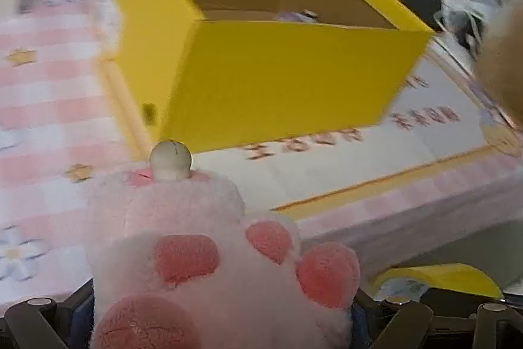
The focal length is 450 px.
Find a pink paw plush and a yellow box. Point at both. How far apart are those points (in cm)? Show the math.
Pink paw plush: pixel (219, 297), depth ≈ 9.9 cm
Yellow box: pixel (279, 77), depth ≈ 31.4 cm
Gap across the image ≈ 10.6 cm
Depth gap = 31.4 - 9.9 = 21.5 cm
Distance = sqrt(gap across the image^2 + depth gap^2) = sqrt(10.6^2 + 21.5^2) = 24.0 cm
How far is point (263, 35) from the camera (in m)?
0.272
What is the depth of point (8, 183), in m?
0.274
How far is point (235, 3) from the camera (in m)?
0.509
